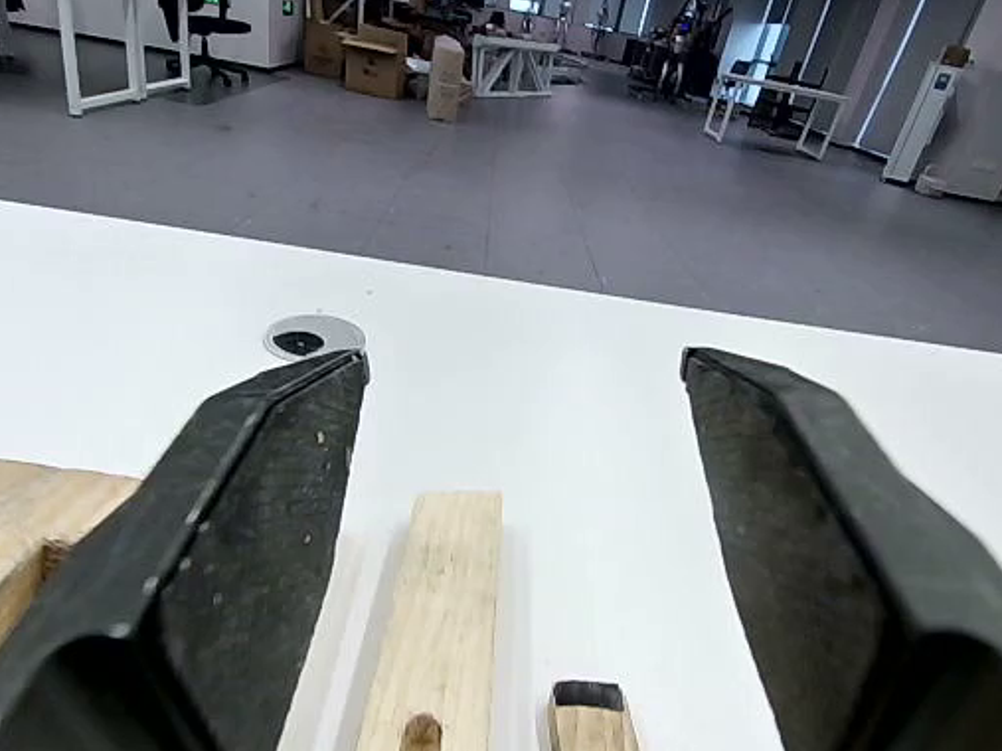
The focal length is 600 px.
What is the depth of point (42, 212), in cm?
43.8
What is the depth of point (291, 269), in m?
0.434
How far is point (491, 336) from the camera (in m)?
0.403
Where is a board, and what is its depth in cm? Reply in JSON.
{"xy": [427, 716], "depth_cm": 17.2}
